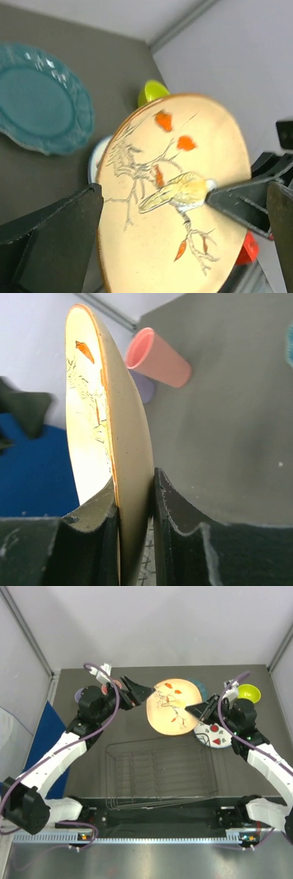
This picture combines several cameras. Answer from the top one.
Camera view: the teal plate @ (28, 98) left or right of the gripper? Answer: left
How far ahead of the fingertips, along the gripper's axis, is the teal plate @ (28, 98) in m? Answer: 0.285 m
